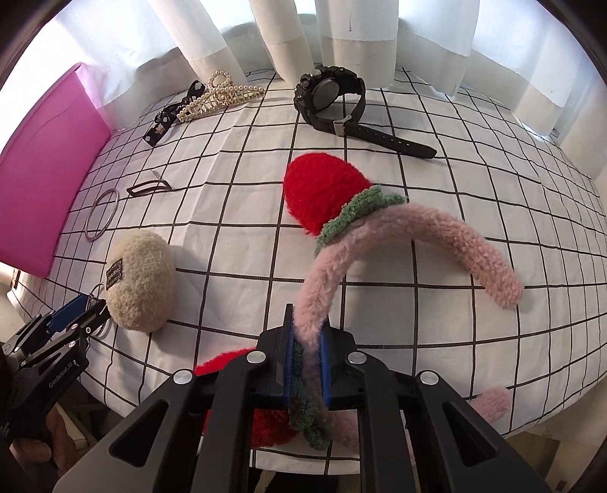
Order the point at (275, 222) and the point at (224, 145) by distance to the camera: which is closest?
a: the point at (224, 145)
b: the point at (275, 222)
b
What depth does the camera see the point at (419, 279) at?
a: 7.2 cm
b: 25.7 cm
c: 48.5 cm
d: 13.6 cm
d
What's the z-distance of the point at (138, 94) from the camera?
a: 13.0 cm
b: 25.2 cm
b
